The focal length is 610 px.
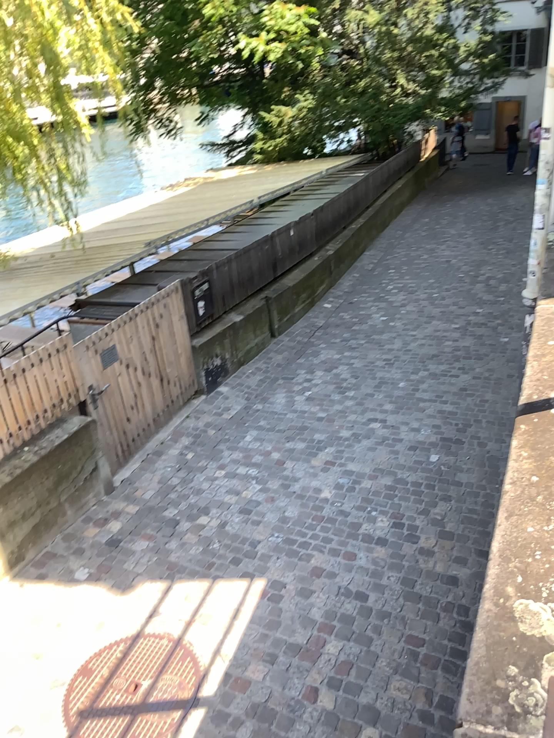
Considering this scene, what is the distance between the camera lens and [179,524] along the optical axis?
4430mm

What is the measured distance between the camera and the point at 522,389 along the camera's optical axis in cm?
235

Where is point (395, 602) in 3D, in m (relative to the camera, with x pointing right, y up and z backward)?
(0.68, -1.37, -3.56)

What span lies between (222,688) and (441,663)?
113cm

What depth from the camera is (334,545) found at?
4.09m

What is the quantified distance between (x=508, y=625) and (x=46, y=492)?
3.50 m

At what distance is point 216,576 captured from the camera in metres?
3.93

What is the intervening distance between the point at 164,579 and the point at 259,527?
2.47 feet

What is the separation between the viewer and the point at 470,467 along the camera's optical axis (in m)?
4.70

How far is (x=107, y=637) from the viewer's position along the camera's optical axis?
3520 mm

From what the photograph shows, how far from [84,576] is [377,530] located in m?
1.97

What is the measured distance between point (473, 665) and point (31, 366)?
3492 millimetres

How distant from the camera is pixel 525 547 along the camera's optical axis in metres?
1.68

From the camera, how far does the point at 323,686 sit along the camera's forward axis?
310 cm

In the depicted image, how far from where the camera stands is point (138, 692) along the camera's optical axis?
3.15 meters

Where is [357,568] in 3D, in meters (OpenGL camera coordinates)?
(0.50, -1.27, -3.86)

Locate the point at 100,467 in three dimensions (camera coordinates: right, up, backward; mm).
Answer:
(-1386, -784, -4805)
